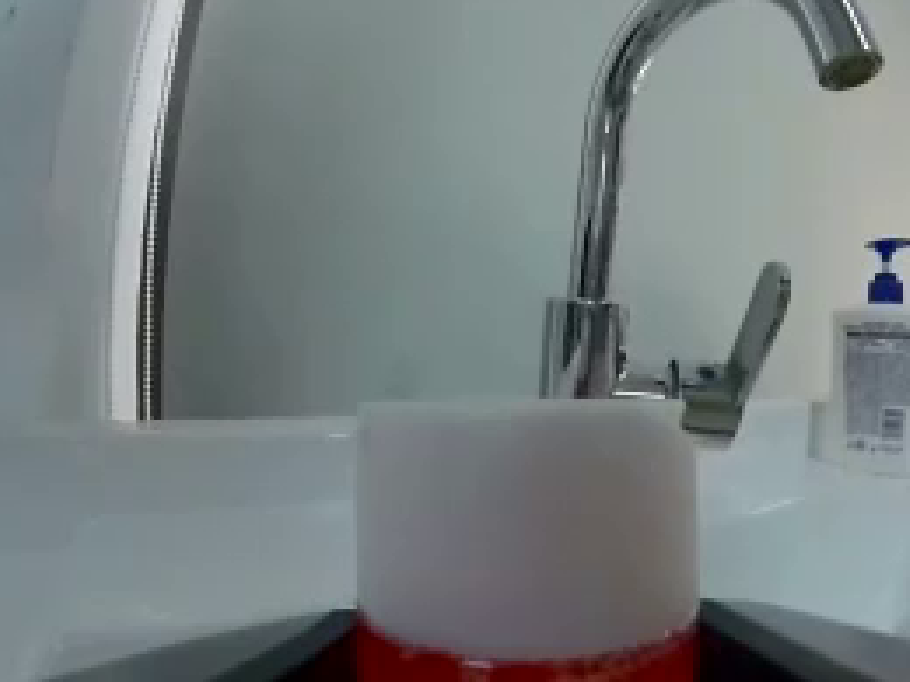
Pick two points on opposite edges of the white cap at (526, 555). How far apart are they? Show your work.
Actual span ≈ 3.4 cm
Endpoints: (526, 400), (526, 659)
Span in the image = 659 − 400 = 259 px
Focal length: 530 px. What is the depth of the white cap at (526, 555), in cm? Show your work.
Distance = focal length × actual span ÷ span in the image = 530 × 3.4 ÷ 259 = 7.0 cm
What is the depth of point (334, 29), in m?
0.380
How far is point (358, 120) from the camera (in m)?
0.396
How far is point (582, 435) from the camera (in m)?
0.069
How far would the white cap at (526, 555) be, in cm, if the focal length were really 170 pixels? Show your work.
Distance = focal length × actual span ÷ span in the image = 170 × 3.4 ÷ 259 = 2.2 cm
